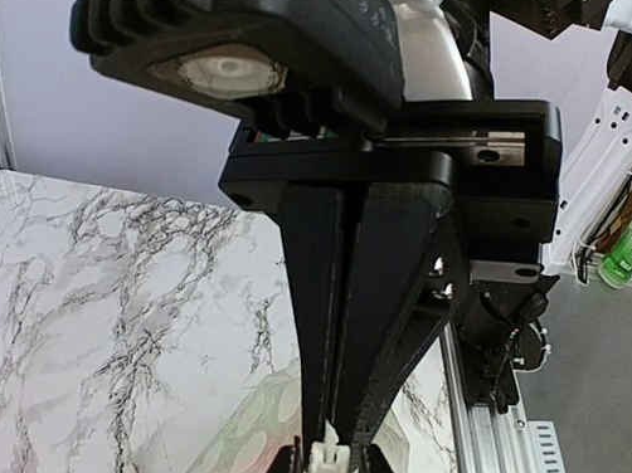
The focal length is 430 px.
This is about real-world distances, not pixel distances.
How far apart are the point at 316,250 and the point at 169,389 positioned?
338mm

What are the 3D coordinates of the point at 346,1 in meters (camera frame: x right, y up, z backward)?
(0.004, 0.030, -0.049)

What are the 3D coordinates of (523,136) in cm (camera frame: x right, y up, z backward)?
(5.2, 2.6, -9.7)

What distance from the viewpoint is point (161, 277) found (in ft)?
1.583

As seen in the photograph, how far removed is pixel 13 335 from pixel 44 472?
16.3 cm

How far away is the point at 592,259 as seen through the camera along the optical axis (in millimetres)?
647

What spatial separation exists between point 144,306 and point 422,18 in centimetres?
44.1

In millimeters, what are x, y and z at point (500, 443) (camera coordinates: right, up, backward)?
(196, -221, -388)

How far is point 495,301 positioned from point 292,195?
1.195 ft

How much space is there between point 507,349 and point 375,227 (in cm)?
41.9

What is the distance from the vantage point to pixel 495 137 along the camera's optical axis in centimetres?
10.1

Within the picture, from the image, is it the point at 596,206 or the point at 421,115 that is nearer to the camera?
the point at 421,115

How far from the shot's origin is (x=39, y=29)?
47.3 cm

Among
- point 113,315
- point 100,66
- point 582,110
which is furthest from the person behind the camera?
point 582,110

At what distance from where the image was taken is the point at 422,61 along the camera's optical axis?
9.7cm

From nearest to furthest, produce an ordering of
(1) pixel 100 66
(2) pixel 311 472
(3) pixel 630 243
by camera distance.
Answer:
(1) pixel 100 66 → (2) pixel 311 472 → (3) pixel 630 243

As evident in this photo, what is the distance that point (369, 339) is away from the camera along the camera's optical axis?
97mm

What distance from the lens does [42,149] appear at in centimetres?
59.4

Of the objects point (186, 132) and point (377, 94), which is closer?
point (377, 94)

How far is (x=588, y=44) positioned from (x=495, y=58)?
0.144 m

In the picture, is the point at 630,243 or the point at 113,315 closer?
the point at 113,315

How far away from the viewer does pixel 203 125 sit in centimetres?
56.6

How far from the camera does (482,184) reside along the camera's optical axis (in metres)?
0.105
